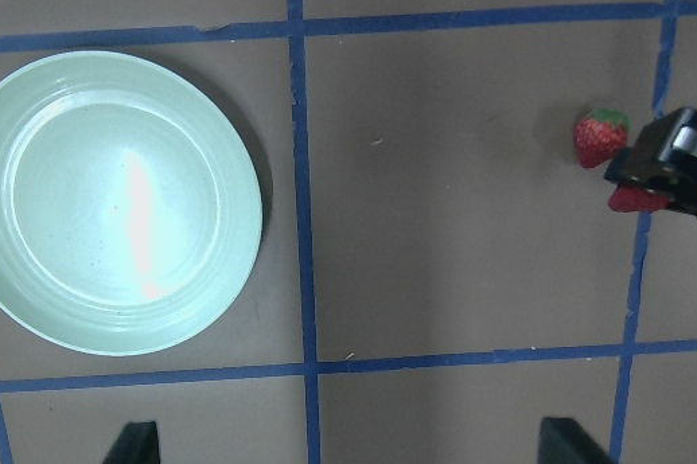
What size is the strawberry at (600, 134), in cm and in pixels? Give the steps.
Real size ≈ 3.4 cm
Edges: (600, 109), (600, 163)
Size in pixels = 163 − 109 = 54 px
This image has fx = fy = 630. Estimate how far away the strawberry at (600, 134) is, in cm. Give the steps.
Depth = focal length × real size ÷ size in pixels = 630 × 3.4 ÷ 54 = 39.7 cm
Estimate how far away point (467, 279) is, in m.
0.450
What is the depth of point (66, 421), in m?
0.476
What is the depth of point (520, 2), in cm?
39.4
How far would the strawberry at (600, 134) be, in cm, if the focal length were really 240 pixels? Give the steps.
Depth = focal length × real size ÷ size in pixels = 240 × 3.4 ÷ 54 = 15.1 cm
